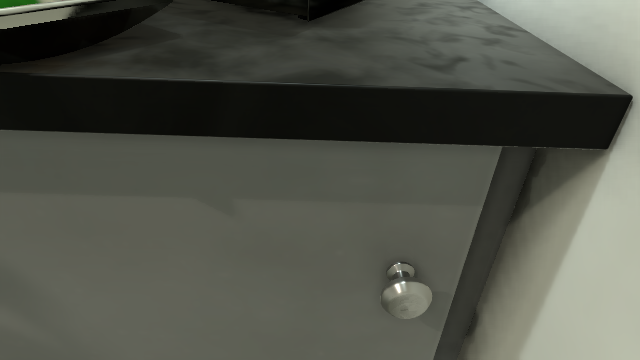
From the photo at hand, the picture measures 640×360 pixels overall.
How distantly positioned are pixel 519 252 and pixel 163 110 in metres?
0.24

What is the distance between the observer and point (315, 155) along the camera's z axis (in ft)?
0.80

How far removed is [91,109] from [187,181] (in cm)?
7.8

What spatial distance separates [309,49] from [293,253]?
0.452 ft

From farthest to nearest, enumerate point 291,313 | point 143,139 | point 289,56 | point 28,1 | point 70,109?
point 291,313 → point 28,1 → point 143,139 → point 289,56 → point 70,109

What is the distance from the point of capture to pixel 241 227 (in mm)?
274

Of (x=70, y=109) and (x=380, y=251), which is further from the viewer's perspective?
(x=380, y=251)

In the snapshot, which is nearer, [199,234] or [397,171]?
[397,171]

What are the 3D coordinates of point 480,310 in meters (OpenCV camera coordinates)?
(0.132, 0.107, 0.340)

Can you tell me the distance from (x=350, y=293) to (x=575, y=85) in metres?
0.20

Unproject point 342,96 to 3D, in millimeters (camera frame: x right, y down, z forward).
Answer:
(10, -37, 183)

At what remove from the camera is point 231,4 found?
307mm

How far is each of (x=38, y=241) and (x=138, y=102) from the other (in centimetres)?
16.4

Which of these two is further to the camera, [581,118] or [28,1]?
[28,1]

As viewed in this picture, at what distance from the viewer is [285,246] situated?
11.15 inches

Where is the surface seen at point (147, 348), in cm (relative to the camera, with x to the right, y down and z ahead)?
(-14.4, 14.1, 34.6)

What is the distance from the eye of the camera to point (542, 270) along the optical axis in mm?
253

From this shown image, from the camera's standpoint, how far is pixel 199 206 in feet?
0.86

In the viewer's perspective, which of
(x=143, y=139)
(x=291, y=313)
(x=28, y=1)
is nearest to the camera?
(x=143, y=139)

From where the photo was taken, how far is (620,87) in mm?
193

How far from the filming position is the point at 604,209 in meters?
0.20

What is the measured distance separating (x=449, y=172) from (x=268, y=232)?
122 mm

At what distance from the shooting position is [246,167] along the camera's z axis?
24.8 cm
